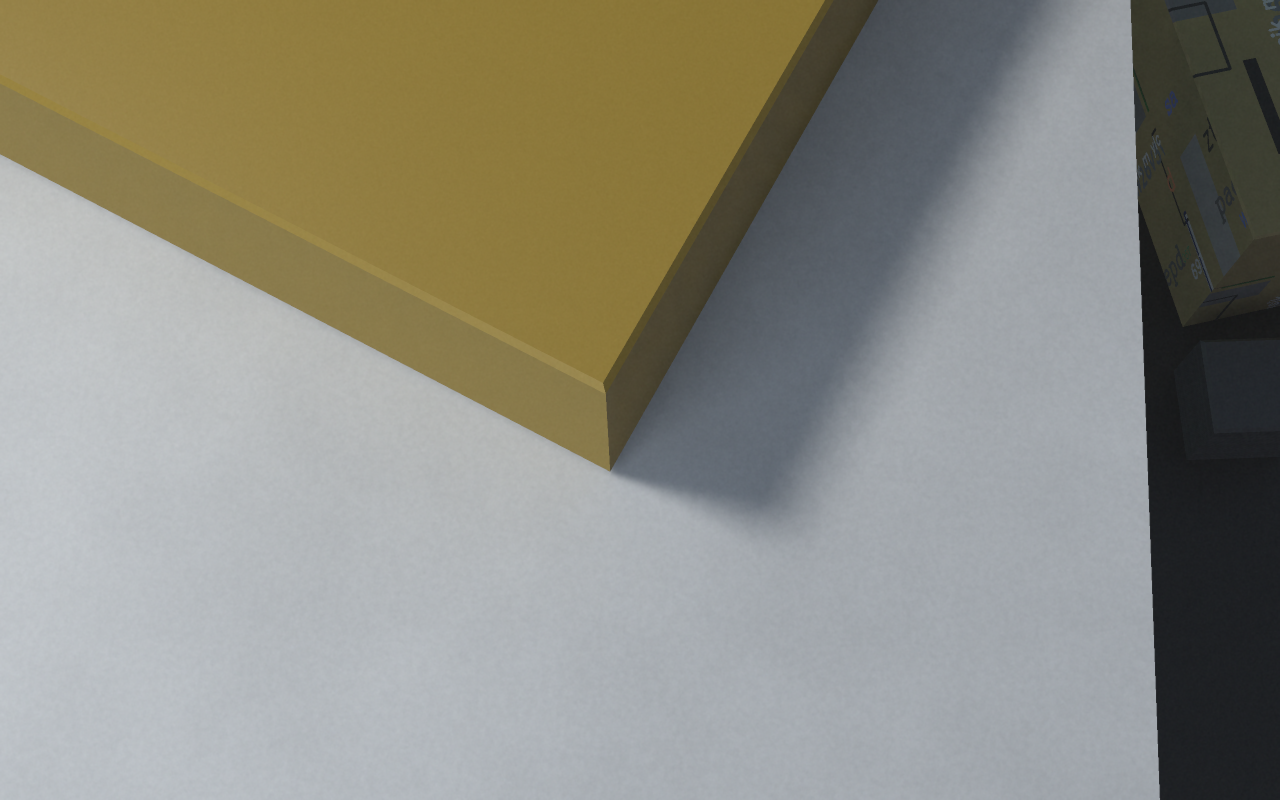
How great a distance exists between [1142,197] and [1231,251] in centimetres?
7.5

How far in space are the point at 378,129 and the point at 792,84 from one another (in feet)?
0.17

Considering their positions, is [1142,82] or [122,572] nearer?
[122,572]

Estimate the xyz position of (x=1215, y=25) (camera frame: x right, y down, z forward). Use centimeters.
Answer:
(20.1, -13.1, 60.6)

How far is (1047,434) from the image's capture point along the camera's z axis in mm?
230

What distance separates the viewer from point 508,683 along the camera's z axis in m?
0.22

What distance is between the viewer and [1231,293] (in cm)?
63.1

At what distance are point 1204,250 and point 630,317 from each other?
0.47 metres

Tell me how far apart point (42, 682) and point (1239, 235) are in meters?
0.47

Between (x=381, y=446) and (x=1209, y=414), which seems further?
(x=1209, y=414)

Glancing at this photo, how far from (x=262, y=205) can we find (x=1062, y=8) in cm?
12.0

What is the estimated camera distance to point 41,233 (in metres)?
0.24

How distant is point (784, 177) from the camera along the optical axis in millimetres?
242

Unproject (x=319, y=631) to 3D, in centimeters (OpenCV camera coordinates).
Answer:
(-4.1, 3.0, 22.2)

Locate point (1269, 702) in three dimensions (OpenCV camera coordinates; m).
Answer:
(0.222, 0.107, 0.612)

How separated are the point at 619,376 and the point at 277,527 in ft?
0.18

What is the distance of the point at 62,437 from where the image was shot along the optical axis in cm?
23.0

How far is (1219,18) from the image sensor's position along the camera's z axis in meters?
0.61

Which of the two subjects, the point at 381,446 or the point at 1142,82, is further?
the point at 1142,82

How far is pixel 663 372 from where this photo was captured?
0.23 metres

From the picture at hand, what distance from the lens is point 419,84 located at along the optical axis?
8.27 inches
